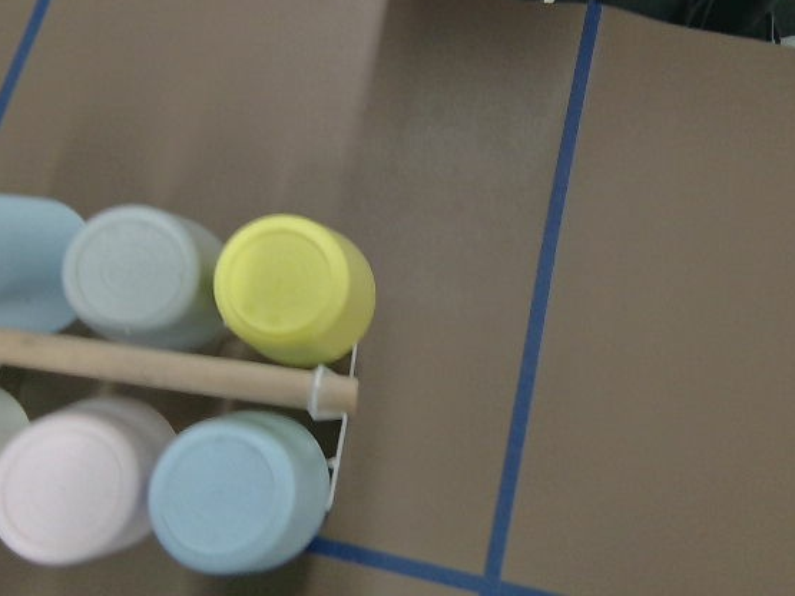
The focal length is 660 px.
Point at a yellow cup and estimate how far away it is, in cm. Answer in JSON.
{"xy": [295, 288], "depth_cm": 28.0}
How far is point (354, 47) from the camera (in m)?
0.48
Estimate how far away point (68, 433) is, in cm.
25.9
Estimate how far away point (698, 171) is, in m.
0.45
